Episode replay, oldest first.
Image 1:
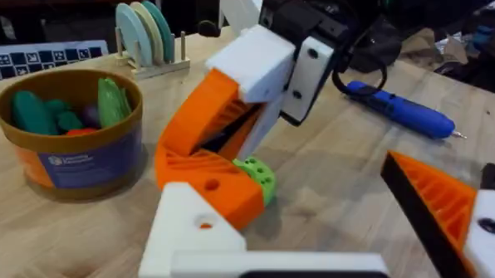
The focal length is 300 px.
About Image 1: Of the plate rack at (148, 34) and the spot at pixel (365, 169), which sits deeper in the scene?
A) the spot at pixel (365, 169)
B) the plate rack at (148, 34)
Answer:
B)
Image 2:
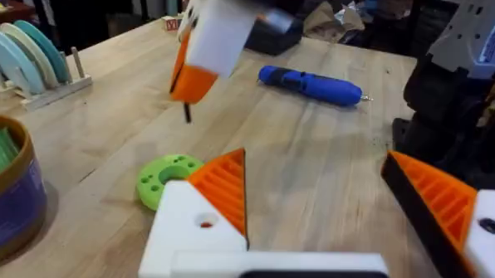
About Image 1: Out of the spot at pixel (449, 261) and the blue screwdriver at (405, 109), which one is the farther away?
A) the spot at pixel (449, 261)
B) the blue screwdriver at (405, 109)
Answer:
B)
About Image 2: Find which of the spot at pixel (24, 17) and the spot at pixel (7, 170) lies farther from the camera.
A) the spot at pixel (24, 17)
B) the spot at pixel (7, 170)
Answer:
A)
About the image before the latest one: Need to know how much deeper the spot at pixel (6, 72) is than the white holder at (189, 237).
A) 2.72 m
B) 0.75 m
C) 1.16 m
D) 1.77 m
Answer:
C)
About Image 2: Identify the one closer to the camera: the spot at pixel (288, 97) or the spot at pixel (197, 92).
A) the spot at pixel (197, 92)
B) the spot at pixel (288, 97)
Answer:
A)
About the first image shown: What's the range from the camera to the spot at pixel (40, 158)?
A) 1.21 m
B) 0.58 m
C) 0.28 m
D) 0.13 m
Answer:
C)
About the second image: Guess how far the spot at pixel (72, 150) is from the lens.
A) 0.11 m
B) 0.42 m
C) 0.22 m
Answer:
B)
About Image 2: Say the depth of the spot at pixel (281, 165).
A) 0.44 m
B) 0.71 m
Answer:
A)
